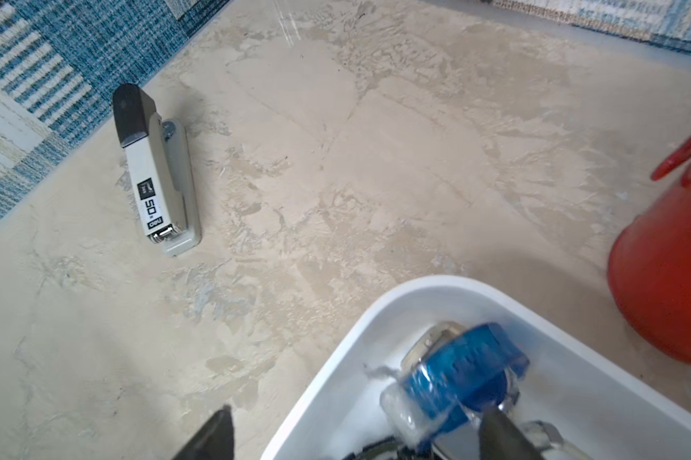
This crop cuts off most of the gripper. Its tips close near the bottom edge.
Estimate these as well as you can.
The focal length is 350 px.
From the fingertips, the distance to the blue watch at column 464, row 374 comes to 7 cm.
